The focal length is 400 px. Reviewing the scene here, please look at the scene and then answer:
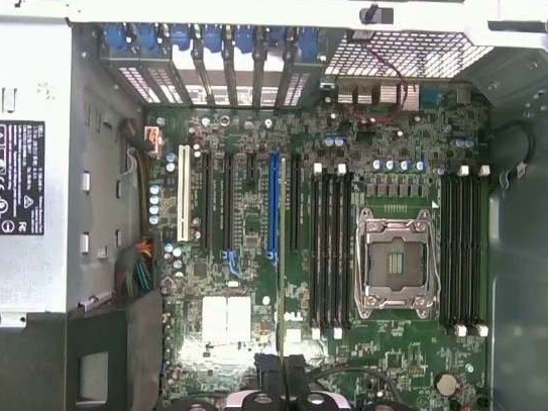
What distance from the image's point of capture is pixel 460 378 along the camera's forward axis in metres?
0.38

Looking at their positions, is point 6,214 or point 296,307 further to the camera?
point 296,307

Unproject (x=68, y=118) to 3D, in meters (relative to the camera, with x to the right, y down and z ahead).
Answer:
(-0.117, -0.049, 0.222)

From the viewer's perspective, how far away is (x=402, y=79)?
13.73 inches

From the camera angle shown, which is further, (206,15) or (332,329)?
(332,329)

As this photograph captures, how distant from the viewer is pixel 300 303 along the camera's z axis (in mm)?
371

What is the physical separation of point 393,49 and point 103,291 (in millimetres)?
269

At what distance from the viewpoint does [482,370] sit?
1.246 ft

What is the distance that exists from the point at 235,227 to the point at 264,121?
0.339 feet

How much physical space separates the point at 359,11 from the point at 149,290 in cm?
25.3

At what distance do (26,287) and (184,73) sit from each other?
0.18m

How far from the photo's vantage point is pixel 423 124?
0.39 meters

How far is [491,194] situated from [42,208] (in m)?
0.38

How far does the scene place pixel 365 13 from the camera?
0.23 m

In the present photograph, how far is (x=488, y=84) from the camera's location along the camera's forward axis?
323mm

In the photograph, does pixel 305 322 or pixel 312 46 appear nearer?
pixel 312 46

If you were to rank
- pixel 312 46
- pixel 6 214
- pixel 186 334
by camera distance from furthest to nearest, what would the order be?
pixel 186 334
pixel 312 46
pixel 6 214

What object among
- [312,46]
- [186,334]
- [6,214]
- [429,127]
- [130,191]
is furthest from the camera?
[429,127]

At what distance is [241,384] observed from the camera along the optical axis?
36.4cm

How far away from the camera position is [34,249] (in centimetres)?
21.7

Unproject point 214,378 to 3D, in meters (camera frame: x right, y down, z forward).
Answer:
(-0.056, 0.161, 0.363)

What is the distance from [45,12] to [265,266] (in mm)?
253

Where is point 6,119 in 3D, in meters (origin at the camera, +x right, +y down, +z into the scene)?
(-0.151, -0.049, 0.219)
